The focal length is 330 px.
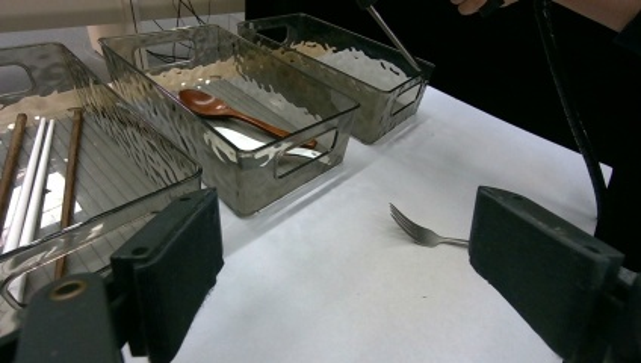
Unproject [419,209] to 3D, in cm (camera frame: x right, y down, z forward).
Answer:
(10.6, 2.9, 35.1)

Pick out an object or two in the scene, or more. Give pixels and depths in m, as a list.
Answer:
- fork (419,232): 0.315 m

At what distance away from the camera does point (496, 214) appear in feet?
0.287

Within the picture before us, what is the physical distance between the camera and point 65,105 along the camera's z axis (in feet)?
1.203

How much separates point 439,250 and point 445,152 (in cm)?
18.2

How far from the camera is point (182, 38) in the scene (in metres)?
0.428

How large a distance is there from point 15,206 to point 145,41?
0.235 meters

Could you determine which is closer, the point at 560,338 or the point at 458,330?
the point at 560,338

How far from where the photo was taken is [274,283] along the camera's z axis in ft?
0.838

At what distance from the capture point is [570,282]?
6.8 centimetres

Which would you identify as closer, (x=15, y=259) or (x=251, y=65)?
(x=15, y=259)

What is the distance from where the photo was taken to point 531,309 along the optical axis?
0.078 meters

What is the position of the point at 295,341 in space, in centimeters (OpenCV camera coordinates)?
(-1.7, 11.0, 22.6)

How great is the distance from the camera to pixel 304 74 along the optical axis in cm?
37.8

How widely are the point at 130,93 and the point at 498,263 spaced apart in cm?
39.2

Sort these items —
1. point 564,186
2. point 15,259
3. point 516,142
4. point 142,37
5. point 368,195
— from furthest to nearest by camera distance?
point 516,142 → point 564,186 → point 142,37 → point 368,195 → point 15,259

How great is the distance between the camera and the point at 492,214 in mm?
89

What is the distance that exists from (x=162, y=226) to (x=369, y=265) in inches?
9.10
